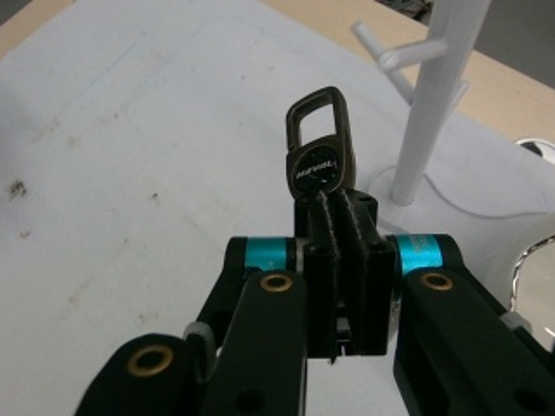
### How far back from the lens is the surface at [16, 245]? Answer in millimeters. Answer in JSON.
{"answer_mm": 378}

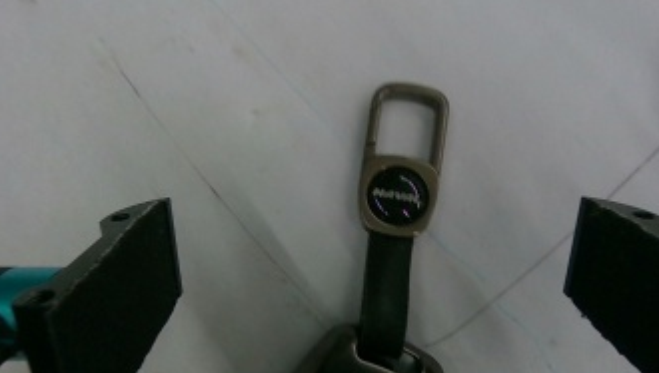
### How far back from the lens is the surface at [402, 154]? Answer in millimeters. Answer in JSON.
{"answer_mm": 121}

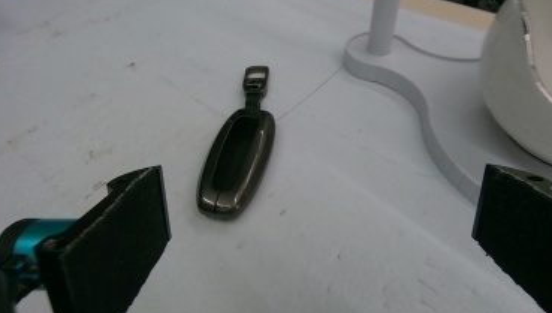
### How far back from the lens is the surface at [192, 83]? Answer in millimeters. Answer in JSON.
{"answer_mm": 290}

